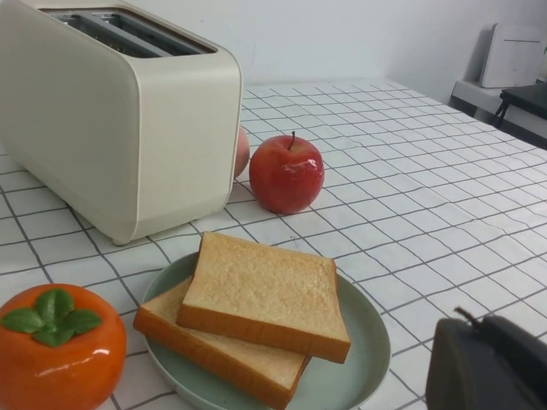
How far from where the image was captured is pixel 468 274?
562 mm

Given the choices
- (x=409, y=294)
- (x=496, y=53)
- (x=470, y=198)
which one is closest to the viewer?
(x=409, y=294)

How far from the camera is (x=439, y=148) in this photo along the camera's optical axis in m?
0.872

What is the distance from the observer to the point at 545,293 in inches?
22.08

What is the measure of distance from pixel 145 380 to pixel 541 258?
0.461 meters

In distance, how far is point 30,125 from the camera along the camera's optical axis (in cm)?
50.3

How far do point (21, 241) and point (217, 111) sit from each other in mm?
196

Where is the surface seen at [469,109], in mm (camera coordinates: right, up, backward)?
(452, 220, -1323)

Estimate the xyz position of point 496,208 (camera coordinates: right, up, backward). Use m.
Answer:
(0.280, -0.005, -0.718)

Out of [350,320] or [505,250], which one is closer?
[350,320]

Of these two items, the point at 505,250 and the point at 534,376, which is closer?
the point at 534,376

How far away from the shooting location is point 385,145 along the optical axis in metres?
0.836

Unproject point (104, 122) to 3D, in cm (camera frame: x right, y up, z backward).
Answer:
(-12.9, 6.3, -42.8)

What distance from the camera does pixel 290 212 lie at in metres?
0.585

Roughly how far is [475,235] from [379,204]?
0.361 ft

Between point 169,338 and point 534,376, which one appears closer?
point 534,376

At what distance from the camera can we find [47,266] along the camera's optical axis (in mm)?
440

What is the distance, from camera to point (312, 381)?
388 millimetres

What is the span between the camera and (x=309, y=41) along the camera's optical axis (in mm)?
974

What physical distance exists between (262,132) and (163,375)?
481mm

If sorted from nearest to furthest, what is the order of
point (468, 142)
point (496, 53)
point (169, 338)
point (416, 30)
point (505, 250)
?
point (169, 338) < point (505, 250) < point (468, 142) < point (416, 30) < point (496, 53)

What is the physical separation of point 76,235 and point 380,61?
0.793 metres

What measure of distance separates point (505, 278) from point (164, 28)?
1.344ft
